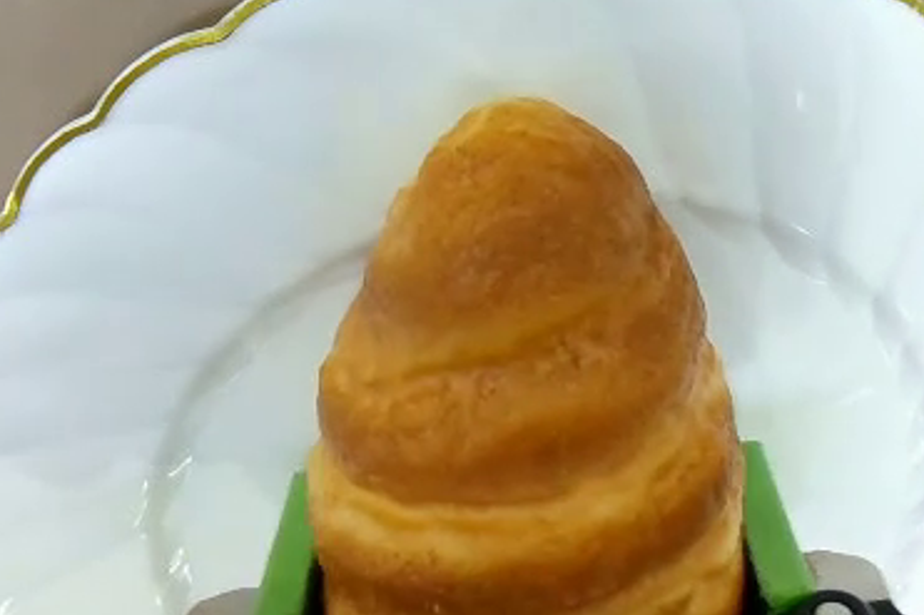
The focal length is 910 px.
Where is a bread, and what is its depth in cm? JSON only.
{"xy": [526, 464], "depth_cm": 9.7}
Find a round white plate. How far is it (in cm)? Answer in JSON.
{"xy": [897, 235], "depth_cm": 12.0}
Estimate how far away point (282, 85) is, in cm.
10.5
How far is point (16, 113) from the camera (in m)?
0.119
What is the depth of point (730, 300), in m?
0.127
